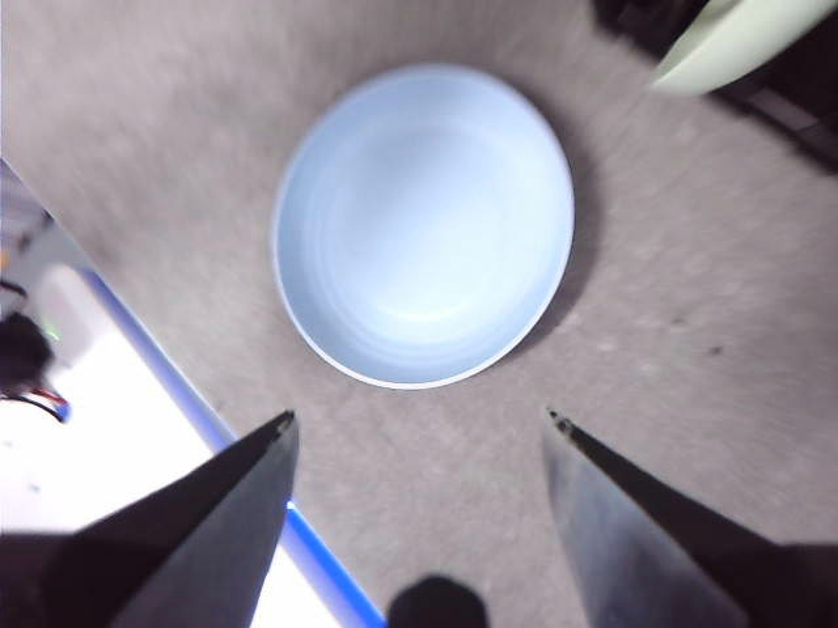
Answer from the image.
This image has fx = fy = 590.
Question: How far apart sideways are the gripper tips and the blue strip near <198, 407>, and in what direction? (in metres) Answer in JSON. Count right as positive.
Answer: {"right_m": -0.17}

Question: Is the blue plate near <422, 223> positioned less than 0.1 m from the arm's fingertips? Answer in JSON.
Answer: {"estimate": false}

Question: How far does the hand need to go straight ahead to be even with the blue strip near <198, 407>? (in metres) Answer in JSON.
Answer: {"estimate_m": 0.27}

